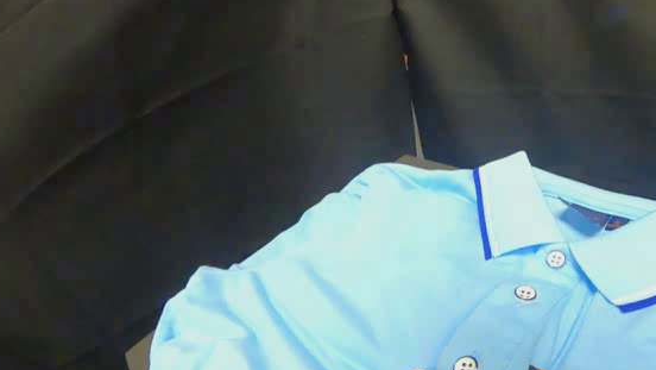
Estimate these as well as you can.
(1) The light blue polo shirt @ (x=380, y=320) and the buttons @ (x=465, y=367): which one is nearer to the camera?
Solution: the buttons
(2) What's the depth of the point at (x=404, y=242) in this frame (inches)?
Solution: around 8.6 in
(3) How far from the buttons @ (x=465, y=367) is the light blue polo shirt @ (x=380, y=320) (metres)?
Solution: around 0.054 m
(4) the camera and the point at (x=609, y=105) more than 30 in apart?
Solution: no
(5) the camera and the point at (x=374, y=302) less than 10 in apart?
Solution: yes
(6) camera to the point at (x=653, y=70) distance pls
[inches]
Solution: around 17.9 in
